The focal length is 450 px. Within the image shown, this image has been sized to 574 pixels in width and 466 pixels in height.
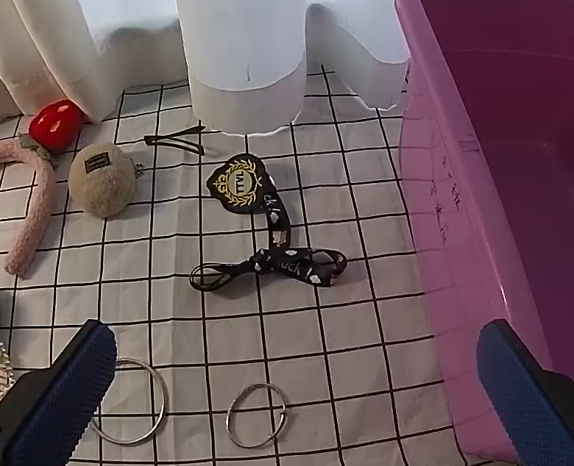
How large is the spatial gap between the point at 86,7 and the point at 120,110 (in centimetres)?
12.9

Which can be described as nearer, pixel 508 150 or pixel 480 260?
pixel 480 260

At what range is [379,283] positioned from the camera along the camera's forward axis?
1.225 ft

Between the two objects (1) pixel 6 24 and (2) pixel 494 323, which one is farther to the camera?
(1) pixel 6 24

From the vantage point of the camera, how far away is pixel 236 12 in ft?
1.023

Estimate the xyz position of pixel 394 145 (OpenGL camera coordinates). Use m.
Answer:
(0.109, 0.087, -0.441)

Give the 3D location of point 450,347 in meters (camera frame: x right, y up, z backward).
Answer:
(0.116, -0.082, -0.300)

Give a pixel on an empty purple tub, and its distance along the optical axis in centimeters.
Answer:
(448, 267), 27.9 centimeters

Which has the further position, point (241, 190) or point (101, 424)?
point (241, 190)

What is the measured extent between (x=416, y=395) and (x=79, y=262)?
0.311 meters

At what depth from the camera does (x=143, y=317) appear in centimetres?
35.9

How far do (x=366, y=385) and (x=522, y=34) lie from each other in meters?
0.319

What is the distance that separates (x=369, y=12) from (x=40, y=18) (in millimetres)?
301

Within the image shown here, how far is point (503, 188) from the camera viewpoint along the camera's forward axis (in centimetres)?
40.7

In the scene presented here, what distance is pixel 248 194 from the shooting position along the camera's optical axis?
40.3 cm

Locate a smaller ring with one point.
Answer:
(258,412)

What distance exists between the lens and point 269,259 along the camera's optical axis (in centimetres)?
36.8

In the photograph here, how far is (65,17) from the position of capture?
34.4 centimetres

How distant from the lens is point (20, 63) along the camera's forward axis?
1.282 ft
